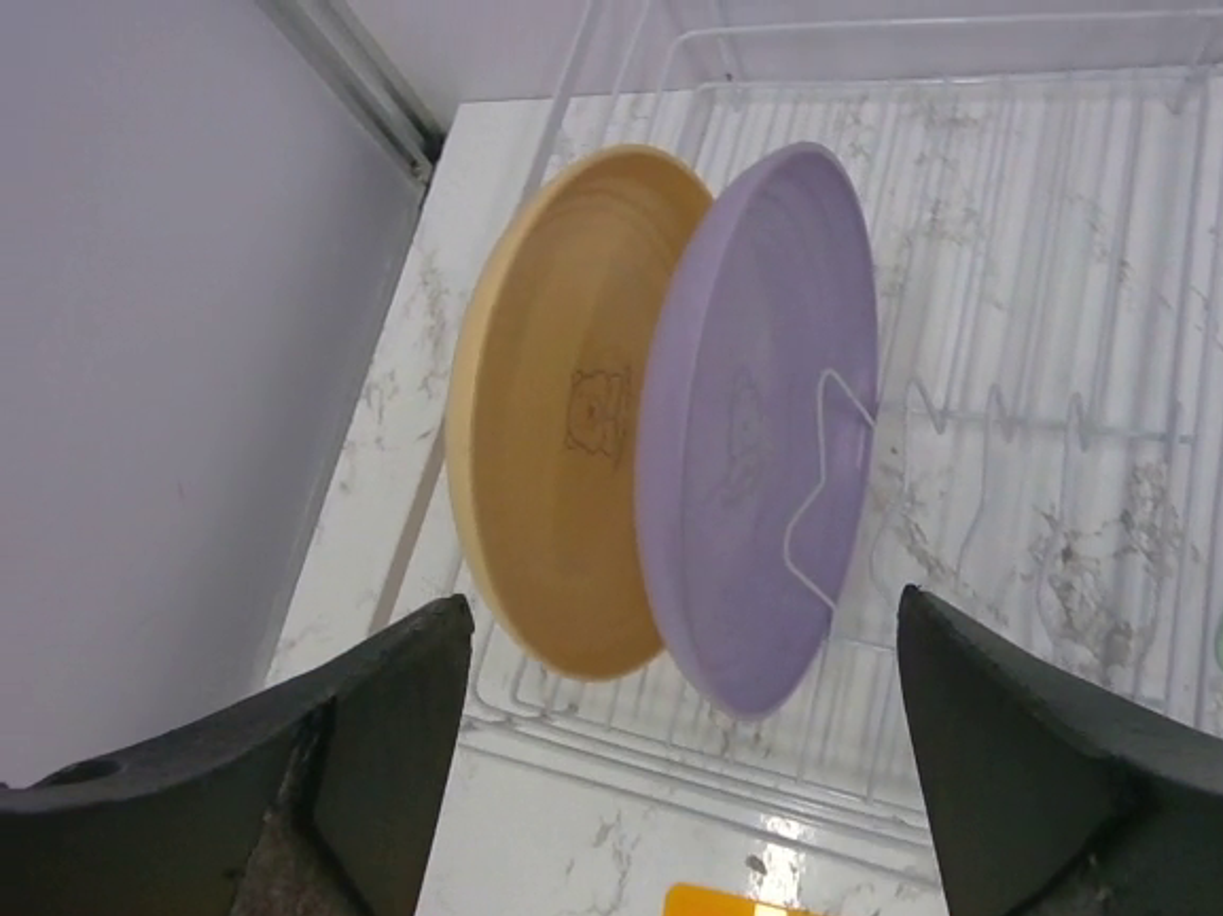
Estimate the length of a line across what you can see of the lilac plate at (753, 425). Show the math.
Actual size: about 17.6 cm
Opposite edges: (729, 712), (785, 146)
Size in pixels = sqrt((785 - 729)^2 + (712 - 146)^2) = 569 px
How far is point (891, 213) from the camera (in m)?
0.44
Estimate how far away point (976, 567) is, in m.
0.37
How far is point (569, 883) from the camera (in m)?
0.38
